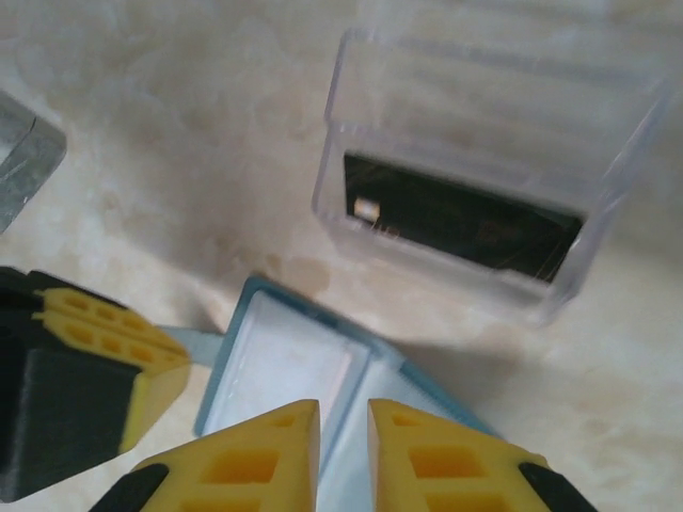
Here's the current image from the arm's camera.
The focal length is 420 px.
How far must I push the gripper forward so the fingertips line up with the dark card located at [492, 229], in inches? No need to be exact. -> Roughly 3 in ahead of the tips.
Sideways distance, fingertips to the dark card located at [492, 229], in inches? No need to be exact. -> Probably 2 in right.
